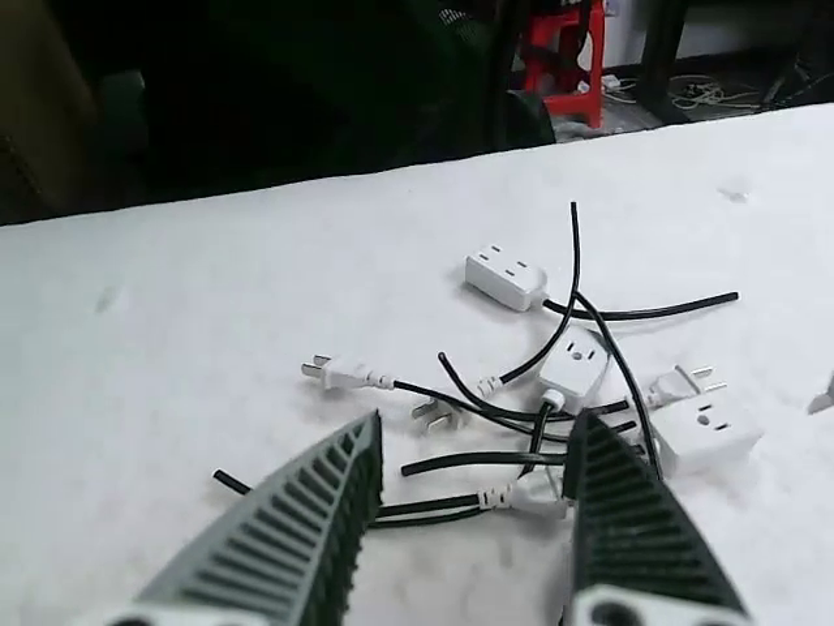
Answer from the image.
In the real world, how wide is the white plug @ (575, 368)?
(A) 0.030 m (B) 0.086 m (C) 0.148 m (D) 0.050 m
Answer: (A) 0.030 m
